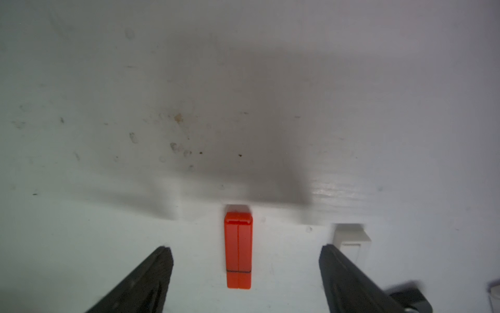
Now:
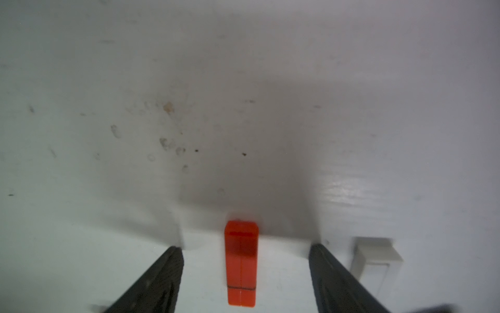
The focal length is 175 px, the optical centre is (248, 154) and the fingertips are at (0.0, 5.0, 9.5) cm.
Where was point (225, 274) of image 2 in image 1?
[224, 259]
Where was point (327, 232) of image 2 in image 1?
[310, 219]
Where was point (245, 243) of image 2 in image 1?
[241, 230]
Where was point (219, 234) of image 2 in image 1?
[218, 223]
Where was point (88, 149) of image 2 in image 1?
[109, 153]
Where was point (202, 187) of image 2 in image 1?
[205, 183]
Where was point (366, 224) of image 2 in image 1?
[341, 211]
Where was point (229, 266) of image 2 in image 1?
[228, 252]
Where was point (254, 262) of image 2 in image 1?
[249, 247]
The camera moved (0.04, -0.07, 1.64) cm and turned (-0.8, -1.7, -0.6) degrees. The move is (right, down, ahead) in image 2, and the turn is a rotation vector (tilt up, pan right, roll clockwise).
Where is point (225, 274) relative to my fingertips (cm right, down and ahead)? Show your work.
In image 1: (224, 259)
Lens distortion: small
With the camera's turn undone = (224, 259) rotated by (0.8, 1.7, 0.6) degrees = (228, 255)
Disparity in y = 255 - 274 = -19 px
Pixels from centre = 255 - 154 = 101 px
Depth = (focal length * move down - pixels from centre * move ahead) / disparity = (175 * (-0.07) - 101 * 1.64) / (-19) = (-12.25 - 165.64) / (-19) = -177.89 / (-19) = 9.4 cm
Right of the camera ≈ -1.2 cm
Down from the camera ≈ 6.0 cm
Offset = (right, down, depth) - fingertips = (-1.2, 6.0, 9.4) - (0.0, 5.0, 9.5) = (-1.2, 1.0, -0.1) cm
Is that point where the fingertips would close? yes
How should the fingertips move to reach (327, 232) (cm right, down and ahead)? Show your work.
In image 1: (310, 219)
Lens distortion: small
With the camera's turn undone = (310, 219) rotated by (0.8, 1.7, 0.6) degrees = (315, 218)
Disparity in y = 218 - 232 = -14 px
Pixels from centre = 218 - 154 = 64 px
Depth = (focal length * move down - pixels from centre * move ahead) / disparity = (175 * (-0.07) - 64 * 1.64) / (-14) = (-12.25 - 104.96) / (-14) = -117.21 / (-14) = 8.4 cm
Right of the camera ≈ 3.8 cm
Down from the camera ≈ 3.5 cm
Offset = (right, down, depth) - fingertips = (3.8, 3.5, 8.4) - (0.0, 5.0, 9.5) = (3.8, -1.5, -1.1) cm
Is that point where the fingertips would close? no
